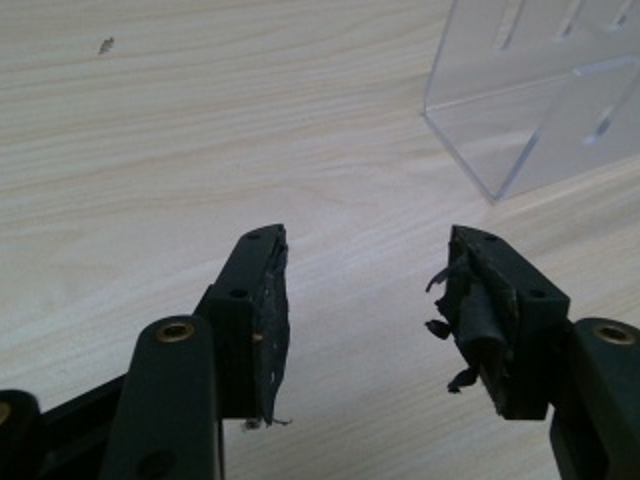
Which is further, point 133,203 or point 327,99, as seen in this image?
point 327,99

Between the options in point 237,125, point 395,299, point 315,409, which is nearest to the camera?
point 315,409

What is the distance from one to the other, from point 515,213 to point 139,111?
183 mm

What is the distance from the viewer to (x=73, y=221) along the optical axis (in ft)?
0.567

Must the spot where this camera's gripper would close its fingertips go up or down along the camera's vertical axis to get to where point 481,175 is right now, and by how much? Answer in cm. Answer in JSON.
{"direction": "up", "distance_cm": 3.7}

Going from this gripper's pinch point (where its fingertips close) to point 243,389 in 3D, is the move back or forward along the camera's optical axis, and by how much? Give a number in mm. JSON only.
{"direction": "back", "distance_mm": 35}

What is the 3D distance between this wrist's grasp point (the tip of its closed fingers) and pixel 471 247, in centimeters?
2.7

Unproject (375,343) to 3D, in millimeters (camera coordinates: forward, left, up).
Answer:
(154, -20, -37)

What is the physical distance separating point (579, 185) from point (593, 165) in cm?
1.3

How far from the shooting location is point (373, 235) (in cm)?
18.0

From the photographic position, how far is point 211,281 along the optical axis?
163 millimetres

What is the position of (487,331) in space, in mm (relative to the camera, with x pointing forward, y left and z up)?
(80, -31, -17)

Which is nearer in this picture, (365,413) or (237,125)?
(365,413)

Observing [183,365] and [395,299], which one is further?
[395,299]

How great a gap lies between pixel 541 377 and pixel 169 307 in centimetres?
12.3

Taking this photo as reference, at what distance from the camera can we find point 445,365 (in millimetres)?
151

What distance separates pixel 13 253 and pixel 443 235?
0.168m

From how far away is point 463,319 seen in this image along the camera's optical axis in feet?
0.286

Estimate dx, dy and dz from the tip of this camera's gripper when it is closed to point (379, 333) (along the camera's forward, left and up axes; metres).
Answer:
(0.044, -0.008, -0.027)

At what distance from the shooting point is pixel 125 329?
150 millimetres

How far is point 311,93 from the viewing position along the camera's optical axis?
0.227 m

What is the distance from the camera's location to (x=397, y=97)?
231 millimetres

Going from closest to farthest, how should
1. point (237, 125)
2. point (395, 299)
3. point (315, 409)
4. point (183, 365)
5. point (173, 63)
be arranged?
point (183, 365), point (315, 409), point (395, 299), point (237, 125), point (173, 63)

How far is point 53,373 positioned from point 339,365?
93mm

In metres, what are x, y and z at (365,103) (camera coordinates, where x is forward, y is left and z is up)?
(0.226, -0.024, 0.072)

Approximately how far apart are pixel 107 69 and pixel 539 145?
21.2 cm

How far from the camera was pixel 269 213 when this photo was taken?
0.182 meters
